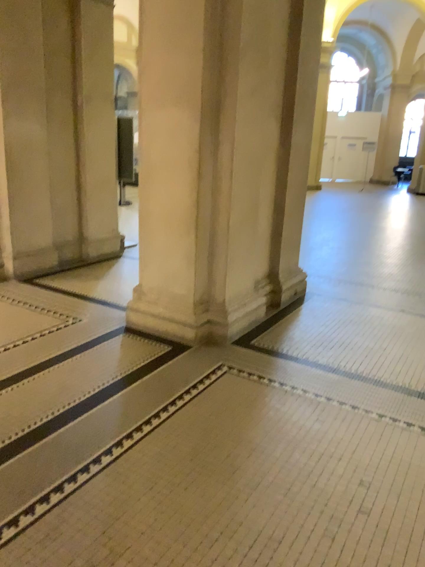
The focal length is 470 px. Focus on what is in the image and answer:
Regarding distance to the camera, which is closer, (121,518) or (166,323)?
(121,518)

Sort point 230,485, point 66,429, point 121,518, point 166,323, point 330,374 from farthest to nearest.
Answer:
1. point 166,323
2. point 330,374
3. point 66,429
4. point 230,485
5. point 121,518

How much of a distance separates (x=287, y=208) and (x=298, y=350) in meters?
1.50

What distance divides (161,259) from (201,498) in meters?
2.10

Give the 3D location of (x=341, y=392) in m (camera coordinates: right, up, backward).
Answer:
(0.83, -0.74, -3.03)

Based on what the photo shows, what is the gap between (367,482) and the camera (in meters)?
2.22

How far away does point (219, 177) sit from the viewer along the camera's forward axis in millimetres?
3588

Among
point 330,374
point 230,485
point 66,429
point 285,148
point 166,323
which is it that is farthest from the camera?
point 285,148

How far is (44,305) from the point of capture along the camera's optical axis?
168 inches

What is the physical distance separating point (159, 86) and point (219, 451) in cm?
256

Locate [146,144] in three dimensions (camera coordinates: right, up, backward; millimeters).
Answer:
(-504, 1025, -3621)

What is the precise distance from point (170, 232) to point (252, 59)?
4.63ft

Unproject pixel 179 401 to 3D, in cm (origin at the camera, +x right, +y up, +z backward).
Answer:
(-20, -75, -284)

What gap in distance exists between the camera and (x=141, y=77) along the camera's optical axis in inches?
139

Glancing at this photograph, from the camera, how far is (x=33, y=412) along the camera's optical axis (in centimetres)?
265

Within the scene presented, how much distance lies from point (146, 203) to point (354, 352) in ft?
6.58

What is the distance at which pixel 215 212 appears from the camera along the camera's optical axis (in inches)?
144

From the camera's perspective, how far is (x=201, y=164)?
11.6ft

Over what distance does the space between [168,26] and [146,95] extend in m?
0.49

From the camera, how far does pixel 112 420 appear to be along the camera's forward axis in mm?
2611

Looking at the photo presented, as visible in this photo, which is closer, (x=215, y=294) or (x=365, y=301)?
(x=215, y=294)

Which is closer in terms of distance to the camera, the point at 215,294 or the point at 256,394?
the point at 256,394

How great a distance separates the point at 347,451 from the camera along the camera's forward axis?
2.44m
